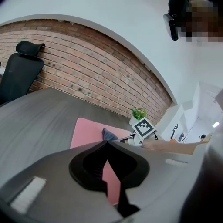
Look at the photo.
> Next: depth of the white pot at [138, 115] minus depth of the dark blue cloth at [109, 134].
~383 millimeters
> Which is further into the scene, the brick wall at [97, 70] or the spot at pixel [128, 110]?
the spot at pixel [128, 110]
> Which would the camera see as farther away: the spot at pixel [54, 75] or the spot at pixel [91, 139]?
the spot at pixel [54, 75]
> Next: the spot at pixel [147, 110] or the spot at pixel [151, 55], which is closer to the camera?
the spot at pixel [151, 55]
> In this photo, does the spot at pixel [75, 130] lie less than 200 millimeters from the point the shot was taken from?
no
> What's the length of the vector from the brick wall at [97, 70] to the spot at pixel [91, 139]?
~594 millimeters
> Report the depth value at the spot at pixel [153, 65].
~542 millimeters
